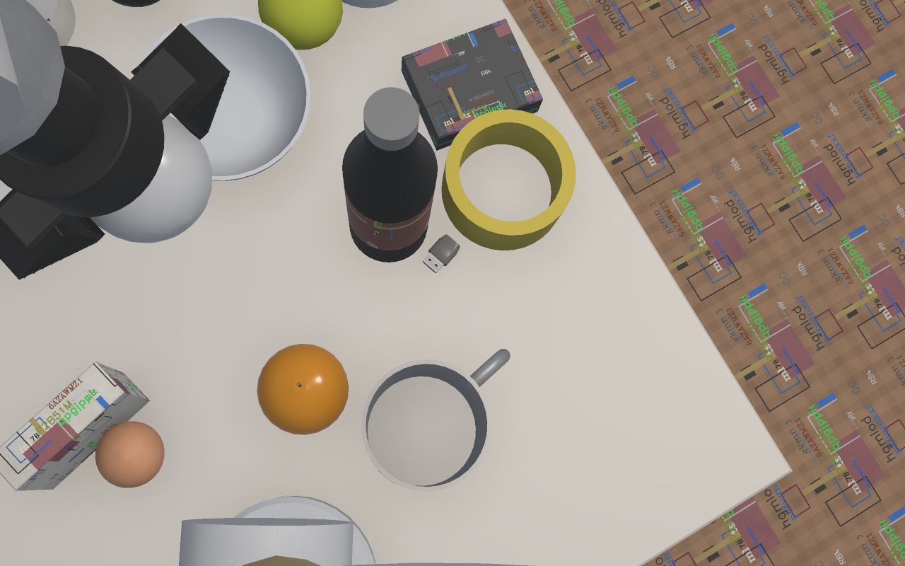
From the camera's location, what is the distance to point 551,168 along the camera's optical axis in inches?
29.21

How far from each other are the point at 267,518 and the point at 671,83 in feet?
4.44

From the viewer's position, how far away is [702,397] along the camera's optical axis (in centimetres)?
73.3

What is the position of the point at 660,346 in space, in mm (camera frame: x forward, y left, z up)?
(739, -159, -48)

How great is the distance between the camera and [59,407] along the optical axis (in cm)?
62.7

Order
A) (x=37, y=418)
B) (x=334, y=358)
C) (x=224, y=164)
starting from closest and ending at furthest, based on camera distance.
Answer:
1. (x=37, y=418)
2. (x=334, y=358)
3. (x=224, y=164)

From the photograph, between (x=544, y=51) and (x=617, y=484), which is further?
(x=544, y=51)

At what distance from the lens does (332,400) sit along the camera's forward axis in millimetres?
663

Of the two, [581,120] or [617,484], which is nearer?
[617,484]

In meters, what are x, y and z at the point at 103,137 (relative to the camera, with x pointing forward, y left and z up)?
(0.398, 0.144, 0.060)

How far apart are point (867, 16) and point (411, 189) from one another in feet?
4.88

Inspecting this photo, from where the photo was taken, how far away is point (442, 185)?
0.73 metres

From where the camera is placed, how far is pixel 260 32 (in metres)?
0.72

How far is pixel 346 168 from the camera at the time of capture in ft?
1.96

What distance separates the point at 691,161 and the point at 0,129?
1.50 metres

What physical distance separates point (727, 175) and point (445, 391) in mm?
1122

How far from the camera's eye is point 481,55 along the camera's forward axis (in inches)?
29.33
